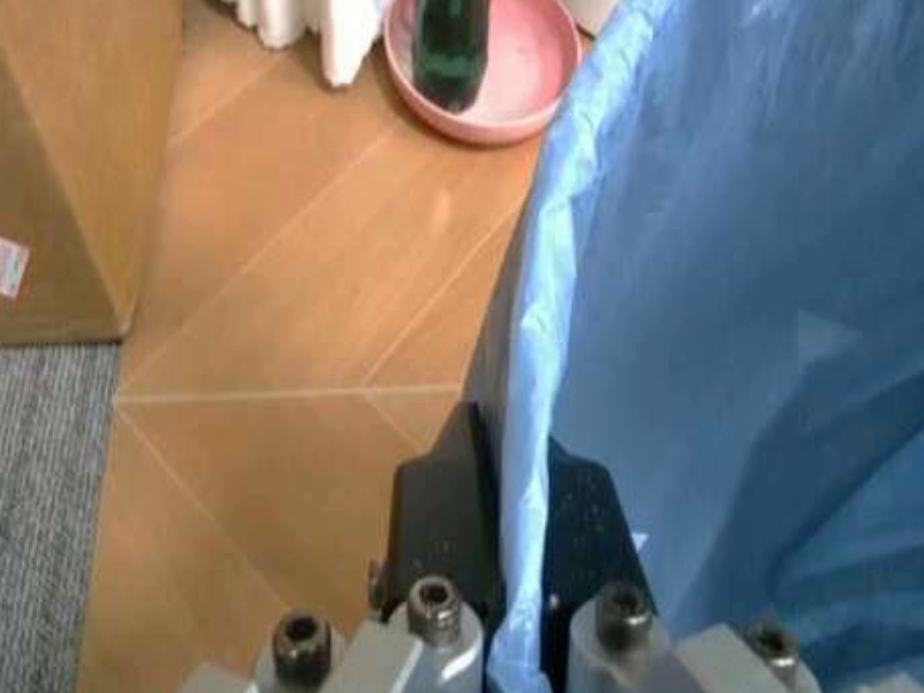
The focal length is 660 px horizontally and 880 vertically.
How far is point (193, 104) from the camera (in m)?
0.657
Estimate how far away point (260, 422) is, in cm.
53.5
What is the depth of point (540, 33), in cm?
72.5
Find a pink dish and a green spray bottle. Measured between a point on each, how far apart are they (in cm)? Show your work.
Pink dish: pixel (493, 78), depth ≈ 69.9 cm
Green spray bottle: pixel (454, 17), depth ≈ 62.7 cm
Offset in the image plane ≈ 4.5 cm
Depth offset = 69.9 - 62.7 = 7.2 cm
Straight-line distance = √(offset in the image plane² + depth offset²) = √(4.5² + 7.2²) = 8.5 cm
